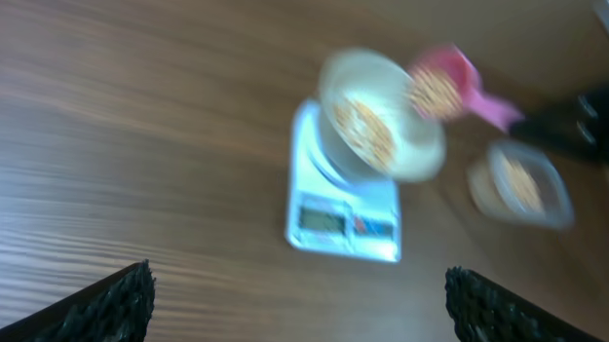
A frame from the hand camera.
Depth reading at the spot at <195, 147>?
About 36.3 cm.
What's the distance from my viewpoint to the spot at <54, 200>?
About 28.7 cm.
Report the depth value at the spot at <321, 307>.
About 35.1 cm.
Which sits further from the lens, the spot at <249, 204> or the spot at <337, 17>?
The spot at <337, 17>.
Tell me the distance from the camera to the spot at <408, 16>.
About 63.2 cm.
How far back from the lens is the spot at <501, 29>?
About 65.2 cm.
